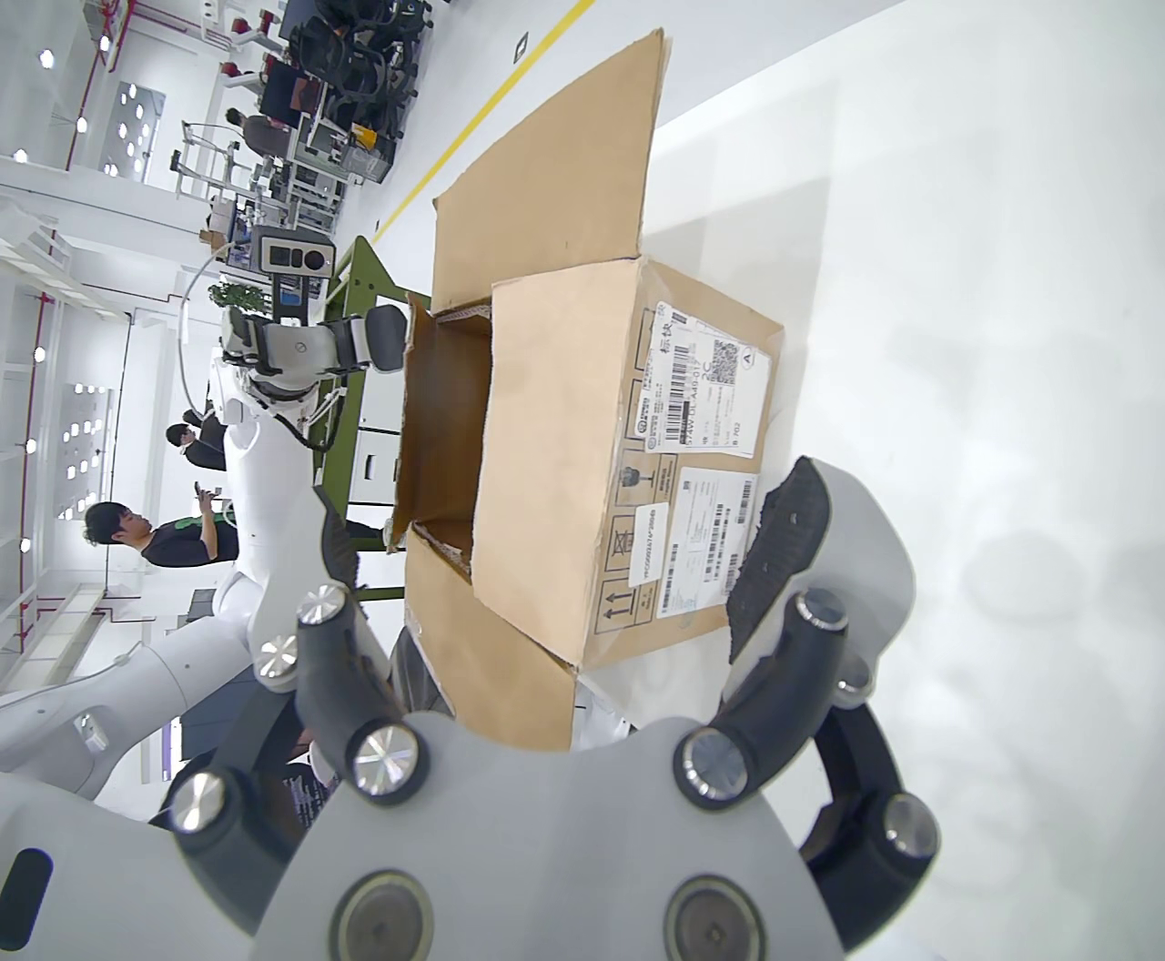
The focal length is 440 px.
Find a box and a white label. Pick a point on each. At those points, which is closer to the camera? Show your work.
Box: at (588, 395), depth ≈ 24.3 cm
White label: at (714, 501), depth ≈ 29.3 cm
Compare the depths: 24.3 < 29.3
Answer: box
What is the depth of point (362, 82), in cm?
329.5
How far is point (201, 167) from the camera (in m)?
4.57
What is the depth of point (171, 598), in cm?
502.4
